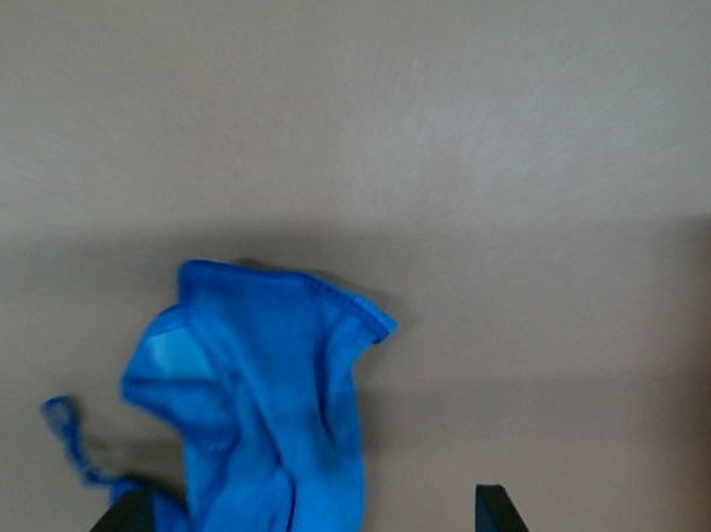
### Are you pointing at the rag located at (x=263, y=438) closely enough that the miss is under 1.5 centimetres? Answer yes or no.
No

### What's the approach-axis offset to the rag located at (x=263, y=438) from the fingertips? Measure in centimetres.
9.7

